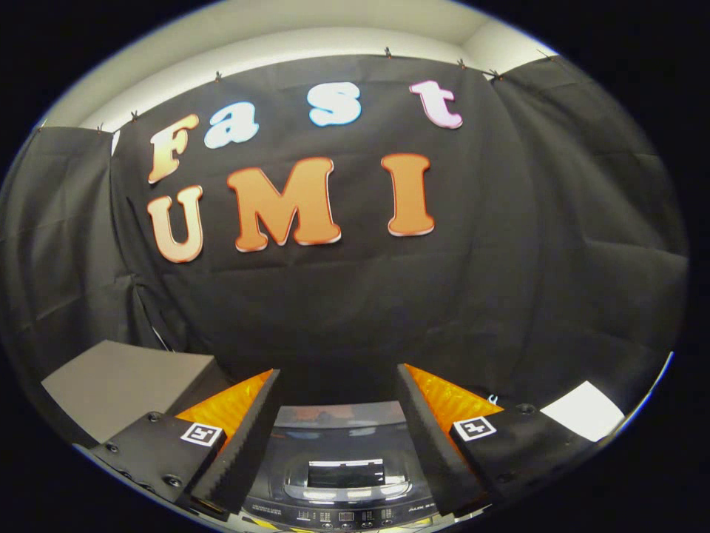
Which of the surface at (283, 264) and the surface at (171, 389) is at the greater distance from the camera?
surface at (283, 264)
If I'm looking through this camera, how far away is the surface at (214, 171) (centimeters)?
78.8
need distance the surface at (410, 100) to the surface at (222, 112)
Answer in centimeters.
81.6
How far is the surface at (446, 295) from me, looking through this camera (centimeters)?
86.8
Which of the surface at (410, 100) or the surface at (466, 329) is the shorter distance from the camera?
surface at (410, 100)
What depth would a depth sensor at the camera report for the surface at (222, 112) (centimeters)?
75.8
